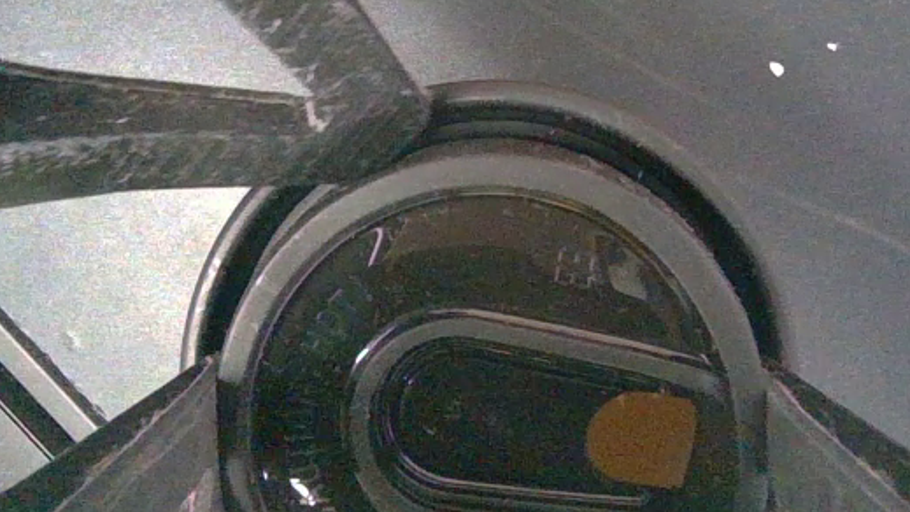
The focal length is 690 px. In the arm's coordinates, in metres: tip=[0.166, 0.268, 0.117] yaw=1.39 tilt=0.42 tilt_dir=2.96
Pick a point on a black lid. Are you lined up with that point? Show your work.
Black lid: at (486, 418)
Spot straight below the gripper: (481, 395)
Offset right in the image ~ 0.001 m
Offset up in the image ~ 0.000 m
Image right, in the arm's axes = (cos(yaw), sin(yaw)) = (cos(1.39), sin(1.39)) = (0.180, 0.984)
Image up, in the arm's axes = (-sin(yaw), cos(yaw)) = (-0.984, 0.180)
Move = offset right * image right + offset up * image up = 0.001 * (0.180, 0.984) + 0.000 * (-0.984, 0.180) = (0.000, 0.001) m
Target = tip + move = (0.166, 0.268) + (0.000, 0.001) = (0.166, 0.269) m
Length of the move = sqrt(0.000**2 + 0.001**2) = 0.001 m
Lined up (within 0.02 m)? 0.001 < 0.02, so yes
